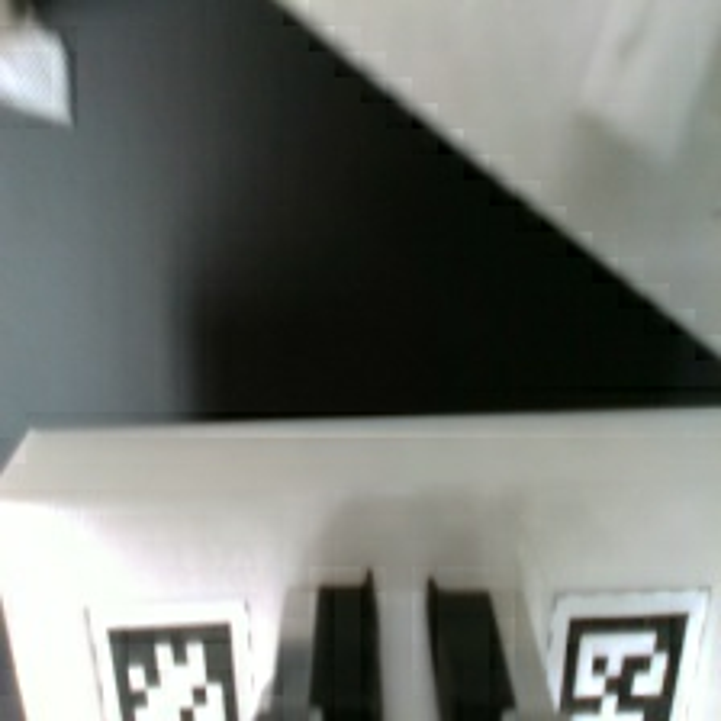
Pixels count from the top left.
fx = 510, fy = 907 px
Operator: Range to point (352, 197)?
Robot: About 102 millimetres
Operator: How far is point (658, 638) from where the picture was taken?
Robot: About 75 millimetres
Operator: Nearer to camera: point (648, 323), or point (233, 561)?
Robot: Point (233, 561)
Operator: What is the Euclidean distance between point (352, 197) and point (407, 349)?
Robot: About 22 millimetres
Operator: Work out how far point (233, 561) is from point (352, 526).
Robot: About 17 millimetres
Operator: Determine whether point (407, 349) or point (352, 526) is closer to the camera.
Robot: Point (352, 526)
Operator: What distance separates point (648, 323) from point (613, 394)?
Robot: About 11 millimetres
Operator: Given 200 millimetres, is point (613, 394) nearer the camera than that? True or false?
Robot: True
